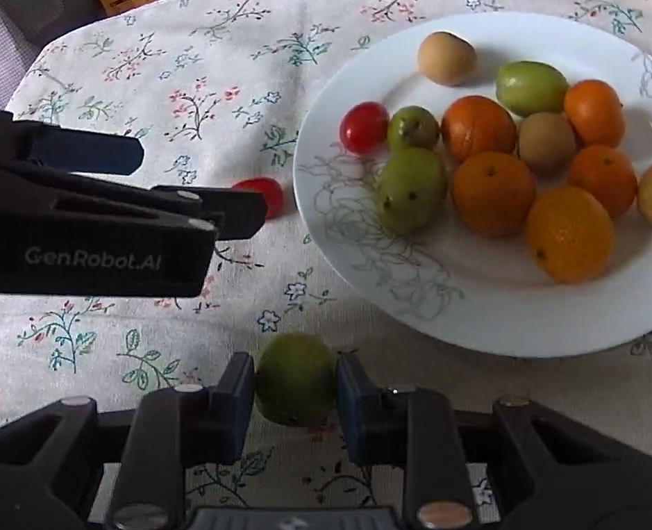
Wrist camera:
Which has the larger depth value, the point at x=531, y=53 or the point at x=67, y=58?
point at x=67, y=58
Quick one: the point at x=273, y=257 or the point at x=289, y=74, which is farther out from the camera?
point at x=289, y=74
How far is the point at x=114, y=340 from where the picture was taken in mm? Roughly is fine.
220
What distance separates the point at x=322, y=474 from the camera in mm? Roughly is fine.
170
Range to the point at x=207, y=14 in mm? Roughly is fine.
364
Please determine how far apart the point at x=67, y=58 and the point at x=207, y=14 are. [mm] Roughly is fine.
136
